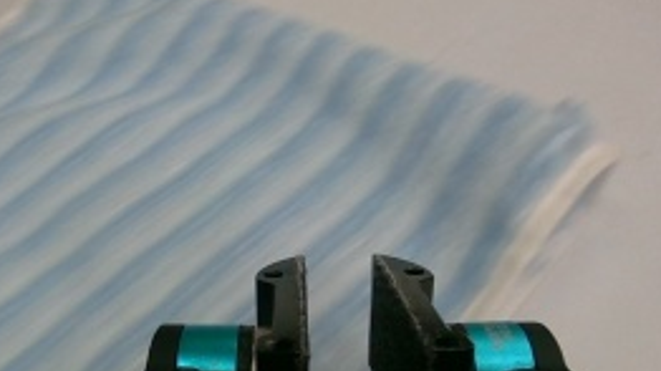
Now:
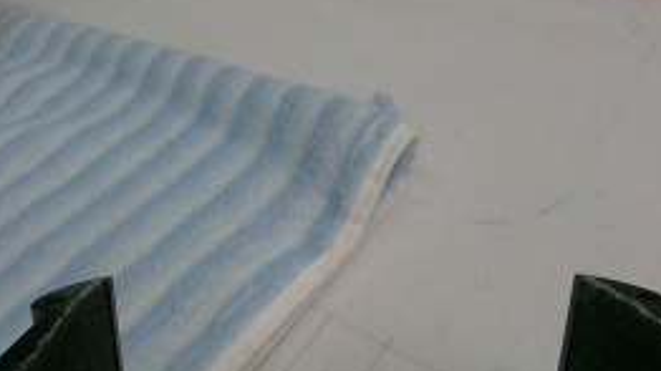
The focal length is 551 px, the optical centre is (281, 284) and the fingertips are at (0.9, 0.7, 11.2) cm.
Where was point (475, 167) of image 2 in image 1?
out of view
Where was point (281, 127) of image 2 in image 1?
[431, 127]
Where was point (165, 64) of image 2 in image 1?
[289, 36]
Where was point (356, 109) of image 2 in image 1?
[539, 114]
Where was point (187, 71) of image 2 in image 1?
[317, 47]
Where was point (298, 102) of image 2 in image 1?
[460, 98]
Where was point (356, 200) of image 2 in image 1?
[530, 227]
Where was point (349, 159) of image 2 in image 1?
[523, 172]
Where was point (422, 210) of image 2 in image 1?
[607, 250]
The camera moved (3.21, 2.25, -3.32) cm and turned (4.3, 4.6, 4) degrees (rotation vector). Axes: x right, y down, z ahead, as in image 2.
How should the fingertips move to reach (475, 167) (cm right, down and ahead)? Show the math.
Same point in image 1: out of view, so can't triangulate
Depth ≈ 20.7 cm
Right of the camera = (x - centre x) * depth / focal length = (475 - 281) * 20.7 / 551 = 7.3 cm
Down from the camera = (y - centre y) * depth / focal length = (167 - 284) * 20.7 / 551 = -4.4 cm
Offset = (right, down, depth) - fingertips = (7.3, -4.4, 20.7) - (0.9, 0.7, 11.2) = (6.4, -5.1, 9.5) cm
Is that point where the fingertips would close? no
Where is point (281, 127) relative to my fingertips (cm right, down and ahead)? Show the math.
Same point in image 1: (431, 127)
Lens distortion: small
With the camera's turn undone = (431, 127) rotated by (-4.3, -4.6, -4) degrees = (373, 165)
Parallax in x = 373 - 281 = 92 px
Pixels from centre = 373 - 281 = 92 px
Depth = (focal length * move right - pixels from centre * move ahead) / parallax = (551 * 3.21 - 92 * (-3.32)) / 92 = (1768.71 - (-305.44)) / 92 = 2074.15 / 92 = 22.5 cm
Right of the camera = (x - centre x) * depth / focal length = (281 - 281) * 22.5 / 551 = 0.0 cm
Down from the camera = (y - centre y) * depth / focal length = (127 - 284) * 22.5 / 551 = -6.4 cm
Offset = (right, down, depth) - fingertips = (0.0, -6.4, 22.5) - (0.9, 0.7, 11.2) = (-0.9, -7.1, 11.3) cm
Is that point where the fingertips would close? no
